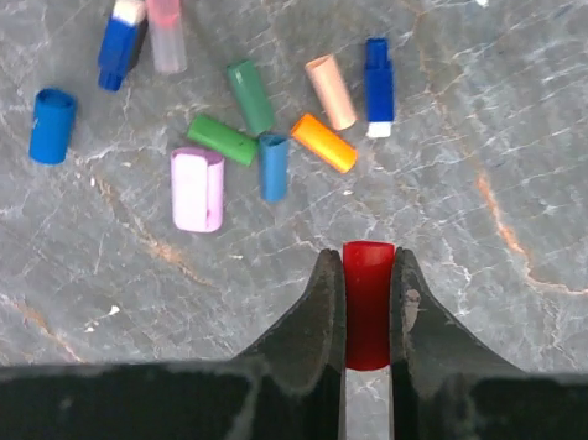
(1) What is the depth value of the point at (488, 257), in cm?
Solution: 26.9 centimeters.
(2) Along the viewing direction, how far away is the point at (336, 116), in cm?
Solution: 22.9 centimeters.
(3) I need to know: is the point at (334, 137) over 45 centimeters from the camera? (Y/N)
Solution: N.
(4) The point at (81, 209): more than 62 centimeters from the lens or not? (Y/N)
Solution: N.
(5) distance from camera to the point at (16, 116), in cm?
Solution: 26.3 centimeters.
